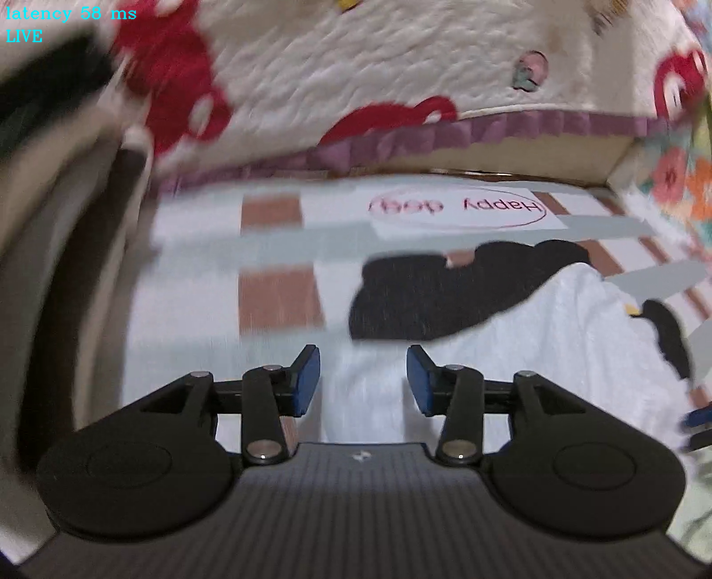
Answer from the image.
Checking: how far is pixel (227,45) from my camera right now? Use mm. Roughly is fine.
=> 265
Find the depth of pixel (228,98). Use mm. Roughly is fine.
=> 313
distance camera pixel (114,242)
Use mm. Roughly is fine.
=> 257
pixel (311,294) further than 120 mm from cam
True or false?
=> True.
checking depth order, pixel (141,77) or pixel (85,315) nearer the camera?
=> pixel (85,315)
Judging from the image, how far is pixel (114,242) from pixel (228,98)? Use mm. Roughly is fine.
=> 198
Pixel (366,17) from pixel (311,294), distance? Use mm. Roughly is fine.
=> 299
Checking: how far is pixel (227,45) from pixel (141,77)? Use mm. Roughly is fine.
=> 105
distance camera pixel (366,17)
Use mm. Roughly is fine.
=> 277
